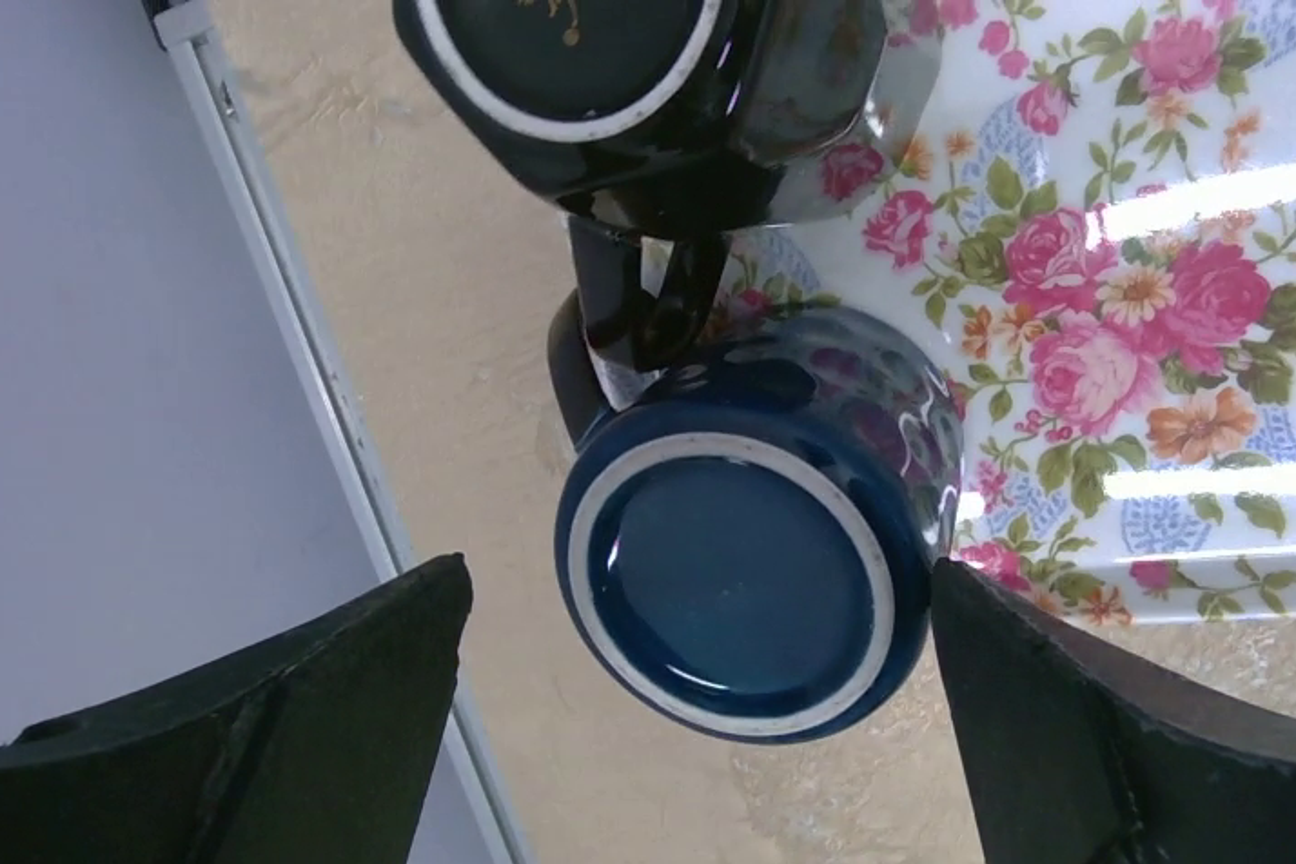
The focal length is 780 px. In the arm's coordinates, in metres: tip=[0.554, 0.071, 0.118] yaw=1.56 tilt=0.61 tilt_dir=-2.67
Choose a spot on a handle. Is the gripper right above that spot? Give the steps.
Handle: pixel (641, 325)
Where the gripper would land: (722, 543)
Error right in the picture ≈ -0.025 m
Error up in the picture ≈ 0.040 m
Picture right, in the arm's axes = (cos(yaw), sin(yaw)) = (cos(1.56), sin(1.56)) = (0.011, 1.000)
Picture up, in the arm's axes = (-sin(yaw), cos(yaw)) = (-1.000, 0.011)
Move = error right × picture right + error up × picture up = -0.025 × (0.011, 1.000) + 0.040 × (-1.000, 0.011) = (-0.040, -0.025) m
New position = tip + move = (0.554, 0.071) + (-0.040, -0.025) = (0.514, 0.046) m
Distance to move = √((-0.040)² + (-0.025)²) = 0.047 m
Lined up (within 0.02 m)? 0.047 ≥ 0.02, so no
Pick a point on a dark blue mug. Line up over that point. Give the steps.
Dark blue mug: pixel (754, 530)
Where the gripper would land: (722, 543)
Error right in the picture ≈ 0.007 m
Error up in the picture ≈ 0.003 m
Picture right, in the arm's axes = (cos(yaw), sin(yaw)) = (cos(1.56), sin(1.56)) = (0.011, 1.000)
Picture up, in the arm's axes = (-sin(yaw), cos(yaw)) = (-1.000, 0.011)
Move = error right × picture right + error up × picture up = 0.007 × (0.011, 1.000) + 0.003 × (-1.000, 0.011) = (-0.003, 0.007) m
New position = tip + move = (0.554, 0.071) + (-0.003, 0.007) = (0.551, 0.078) m
Distance to move = √((-0.003)² + 0.007²) = 0.008 m
Lined up before moving (within 0.02 m)? 0.008 < 0.02, so yes
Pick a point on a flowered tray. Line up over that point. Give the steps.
Flowered tray: pixel (1175, 236)
Where the gripper would land: (722, 543)
Error right in the picture ≈ 0.090 m
Error up in the picture ≈ 0.059 m
Picture right, in the arm's axes = (cos(yaw), sin(yaw)) = (cos(1.56), sin(1.56)) = (0.011, 1.000)
Picture up, in the arm's axes = (-sin(yaw), cos(yaw)) = (-1.000, 0.011)
Move = error right × picture right + error up × picture up = 0.090 × (0.011, 1.000) + 0.059 × (-1.000, 0.011) = (-0.058, 0.091) m
New position = tip + move = (0.554, 0.071) + (-0.058, 0.091) = (0.496, 0.162) m
Distance to move = √((-0.058)² + 0.091²) = 0.108 m
Lined up before moving (within 0.02 m)? 0.108 ≥ 0.02, so no
